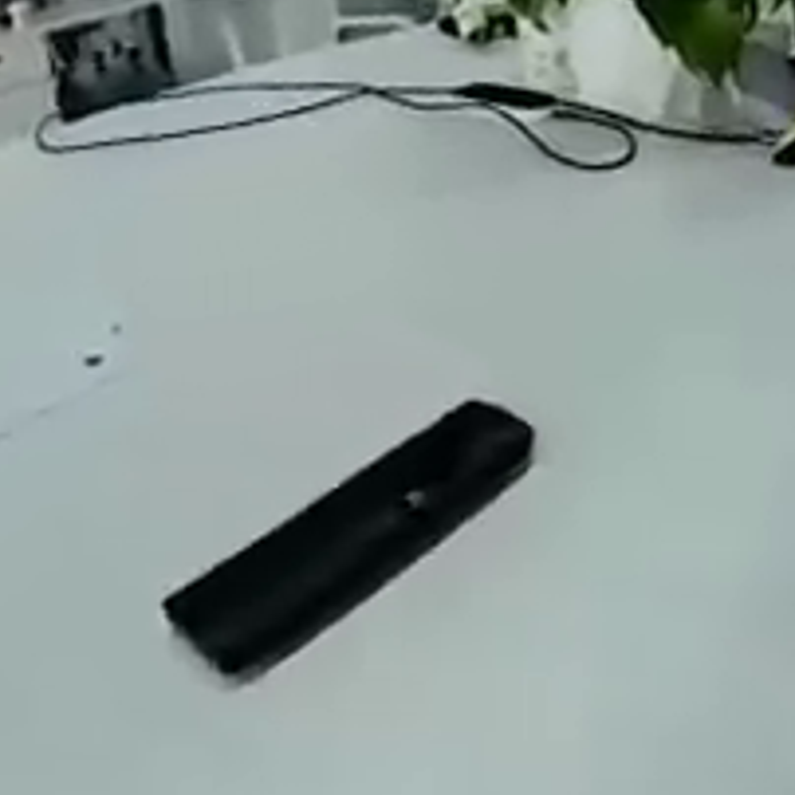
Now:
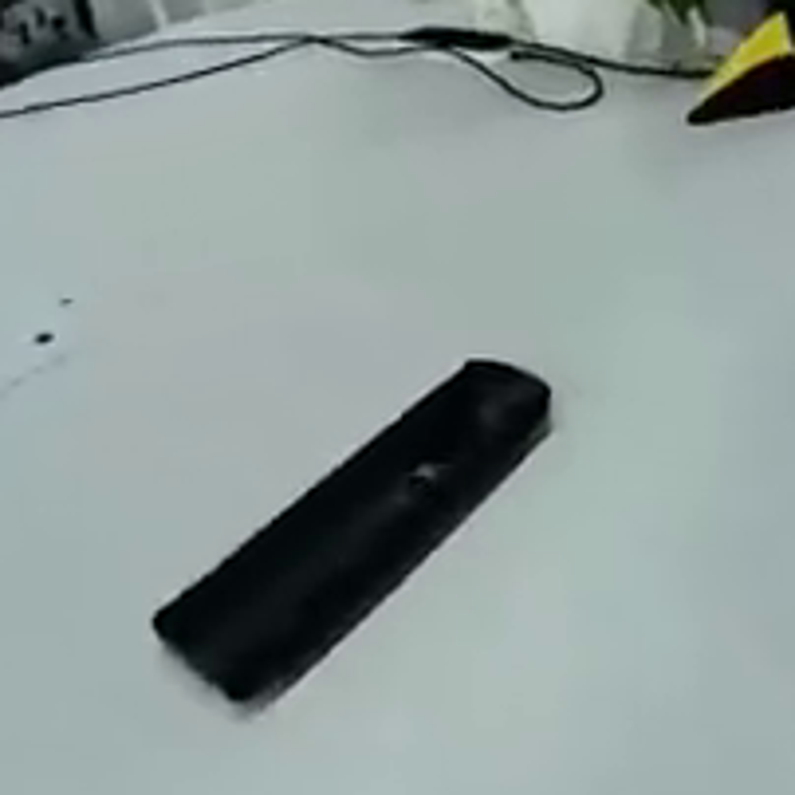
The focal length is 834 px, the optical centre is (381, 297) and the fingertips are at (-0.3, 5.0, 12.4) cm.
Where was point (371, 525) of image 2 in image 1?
[362, 539]
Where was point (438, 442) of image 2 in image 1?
[430, 471]
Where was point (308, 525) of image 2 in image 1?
[308, 535]
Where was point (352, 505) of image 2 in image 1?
[345, 522]
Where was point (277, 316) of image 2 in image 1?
[306, 352]
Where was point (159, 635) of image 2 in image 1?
[169, 617]
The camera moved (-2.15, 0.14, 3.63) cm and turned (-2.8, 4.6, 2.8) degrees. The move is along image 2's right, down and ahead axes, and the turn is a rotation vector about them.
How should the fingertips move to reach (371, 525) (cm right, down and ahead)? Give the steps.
Same point in image 1: (362, 539)
Lens distortion: small
Without the rotation = (362, 539) rotated by (2.8, -4.6, -2.8) degrees = (306, 499)
Parallax in x = 306 - 371 = -65 px
Pixels from centre = 306 - 381 = -75 px
Depth = (focal length · move right - pixels from centre · move ahead) / parallax = (834 · (-2.15) - (-75) · 3.63) / (-65) = (-1793.1 - (-272.25)) / (-65) = -1520.85 / (-65) = 23.4 cm
Right of the camera = (x - centre x) · depth / focal length = (371 - 381) · 23.4 / 834 = -0.3 cm
Down from the camera = (y - centre y) · depth / focal length = (525 - 297) · 23.4 / 834 = 6.4 cm
From the fingertips = (right, down, depth) - fingertips = (-0.3, 6.4, 23.4) - (-0.3, 5.0, 12.4) = (0.0, 1.4, 11.0) cm
Between the fingers? no
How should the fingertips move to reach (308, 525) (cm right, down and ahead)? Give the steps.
Same point in image 1: (308, 535)
Lens distortion: small
Without the rotation = (308, 535) rotated by (2.8, -4.6, -2.8) degrees = (252, 498)
Parallax in x = 252 - 308 = -56 px
Pixels from centre = 252 - 381 = -129 px
Depth = (focal length · move right - pixels from centre · move ahead) / parallax = (834 · (-2.15) - (-129) · 3.63) / (-56) = (-1793.1 - (-468.27)) / (-56) = -1324.83 / (-56) = 23.7 cm
Right of the camera ≈ -2.1 cm
Down from the camera ≈ 6.6 cm
From the fingertips = (right, down, depth) - fingertips = (-2.1, 6.6, 23.7) - (-0.3, 5.0, 12.4) = (-1.8, 1.6, 11.3) cm
Between the fingers? no
